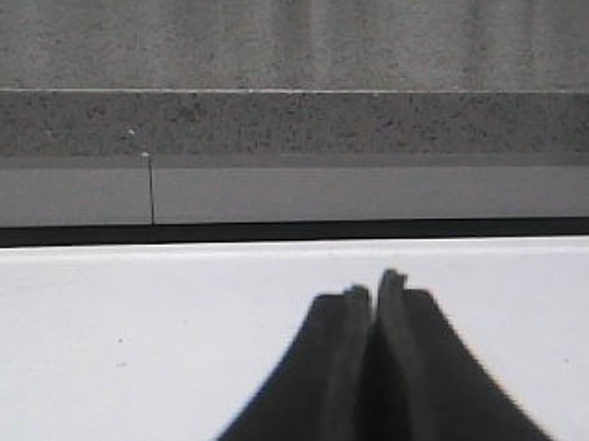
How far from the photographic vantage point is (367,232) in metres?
0.561

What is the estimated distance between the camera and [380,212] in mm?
550

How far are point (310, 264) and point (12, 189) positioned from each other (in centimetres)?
17.5

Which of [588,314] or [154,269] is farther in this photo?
[154,269]

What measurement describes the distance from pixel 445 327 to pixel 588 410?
324mm

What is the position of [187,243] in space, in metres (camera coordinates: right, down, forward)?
(-0.062, 0.013, 0.541)

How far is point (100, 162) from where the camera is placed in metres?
0.525

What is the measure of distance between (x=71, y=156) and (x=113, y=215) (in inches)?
1.96

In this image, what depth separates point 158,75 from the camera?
521mm

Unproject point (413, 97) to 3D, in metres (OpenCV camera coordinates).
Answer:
(0.066, -0.068, 0.498)

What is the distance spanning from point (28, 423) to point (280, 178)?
200 mm

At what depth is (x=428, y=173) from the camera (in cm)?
53.6

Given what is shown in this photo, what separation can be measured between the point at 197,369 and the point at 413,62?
23.2 centimetres

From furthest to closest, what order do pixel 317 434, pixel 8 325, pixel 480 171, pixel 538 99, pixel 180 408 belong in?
pixel 480 171 → pixel 538 99 → pixel 8 325 → pixel 180 408 → pixel 317 434

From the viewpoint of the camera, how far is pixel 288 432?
0.085 meters

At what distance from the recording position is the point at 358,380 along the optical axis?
0.101 metres

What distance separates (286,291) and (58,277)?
0.406 ft

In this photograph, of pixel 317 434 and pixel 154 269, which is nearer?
pixel 317 434

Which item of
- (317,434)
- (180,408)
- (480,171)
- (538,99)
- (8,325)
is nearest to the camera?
(317,434)

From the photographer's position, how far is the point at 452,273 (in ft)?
1.668

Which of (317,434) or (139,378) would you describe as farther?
(139,378)

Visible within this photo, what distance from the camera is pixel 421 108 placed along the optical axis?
50.1 cm

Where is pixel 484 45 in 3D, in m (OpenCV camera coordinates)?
(0.125, -0.115, 0.583)
